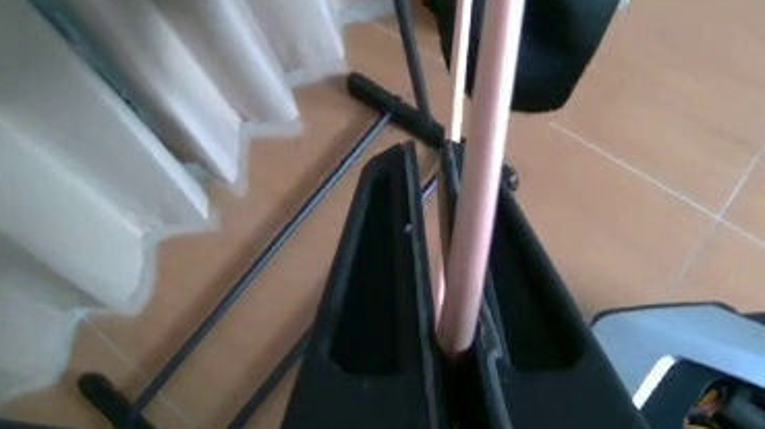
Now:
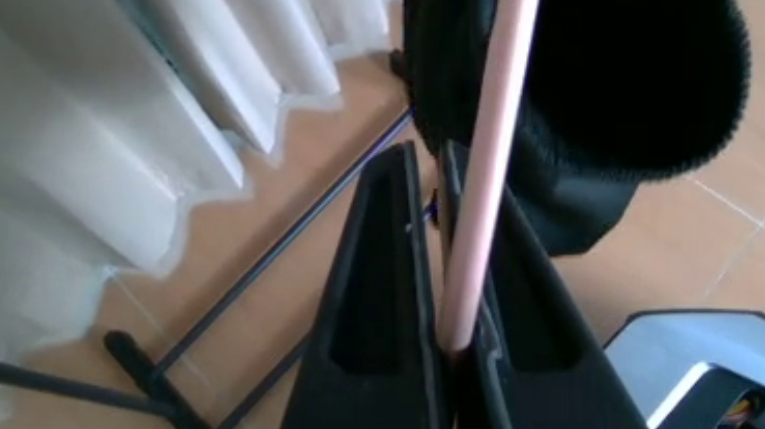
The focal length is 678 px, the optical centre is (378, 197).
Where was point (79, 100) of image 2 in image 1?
[39, 145]
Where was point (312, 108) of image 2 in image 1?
[272, 136]
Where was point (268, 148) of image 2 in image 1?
[232, 178]
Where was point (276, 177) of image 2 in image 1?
[242, 206]
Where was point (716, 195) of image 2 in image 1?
[674, 194]
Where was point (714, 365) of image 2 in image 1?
[679, 358]
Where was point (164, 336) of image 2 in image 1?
[139, 374]
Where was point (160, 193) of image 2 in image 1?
[126, 231]
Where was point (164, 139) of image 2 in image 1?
[126, 177]
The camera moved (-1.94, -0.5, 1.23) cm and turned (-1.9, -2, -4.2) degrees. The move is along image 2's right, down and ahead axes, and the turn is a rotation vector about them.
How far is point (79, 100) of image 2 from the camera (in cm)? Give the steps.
Match in image 1: (39, 145)
Lens distortion: small
Without the rotation = (39, 145) rotated by (1.9, 2, 4.2) degrees = (72, 100)
Parallax in x = 72 - 79 = -7 px, too small to triangulate
Depth ~ 100.8 cm
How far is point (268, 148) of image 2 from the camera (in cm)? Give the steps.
Match in image 1: (232, 178)
Lens distortion: small
Without the rotation = (232, 178) rotated by (1.9, 2, 4.2) degrees = (259, 146)
Parallax in x = 259 - 268 = -9 px, too small to triangulate
Depth ~ 130.6 cm
